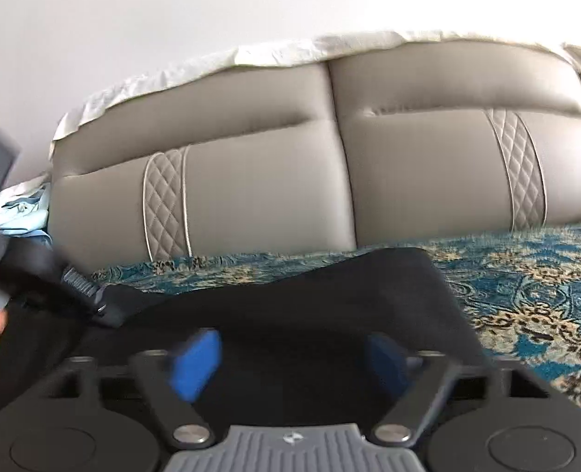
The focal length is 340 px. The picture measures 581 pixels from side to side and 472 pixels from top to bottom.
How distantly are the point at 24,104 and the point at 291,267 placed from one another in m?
1.203

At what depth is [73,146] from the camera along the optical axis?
673mm

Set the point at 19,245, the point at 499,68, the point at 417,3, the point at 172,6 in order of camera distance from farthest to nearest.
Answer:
the point at 172,6 → the point at 417,3 → the point at 499,68 → the point at 19,245

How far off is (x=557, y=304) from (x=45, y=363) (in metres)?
0.410

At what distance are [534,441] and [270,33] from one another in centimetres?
87.7

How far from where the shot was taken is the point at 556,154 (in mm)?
514

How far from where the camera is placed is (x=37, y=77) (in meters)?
0.876

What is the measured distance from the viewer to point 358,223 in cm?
58.4

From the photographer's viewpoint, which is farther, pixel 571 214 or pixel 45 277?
pixel 571 214

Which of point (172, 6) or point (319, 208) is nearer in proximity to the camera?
point (319, 208)

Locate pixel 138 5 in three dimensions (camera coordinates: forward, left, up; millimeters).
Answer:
(788, 452, 694)

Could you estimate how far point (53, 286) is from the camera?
17.2 centimetres

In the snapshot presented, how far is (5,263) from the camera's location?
0.461 ft

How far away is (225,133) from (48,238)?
45.3cm

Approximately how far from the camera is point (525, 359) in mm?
161

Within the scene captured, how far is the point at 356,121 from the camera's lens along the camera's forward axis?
0.614 m

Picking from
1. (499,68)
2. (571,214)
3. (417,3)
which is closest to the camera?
(571,214)

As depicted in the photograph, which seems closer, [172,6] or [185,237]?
[185,237]

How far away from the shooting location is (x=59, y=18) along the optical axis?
81.9cm

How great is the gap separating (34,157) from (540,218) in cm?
144.4

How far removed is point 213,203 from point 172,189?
0.279 ft

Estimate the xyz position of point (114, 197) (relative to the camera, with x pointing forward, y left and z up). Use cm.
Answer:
(61.2, 34.2, 7.8)

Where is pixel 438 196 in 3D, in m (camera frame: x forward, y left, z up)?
(0.544, -0.250, 0.068)
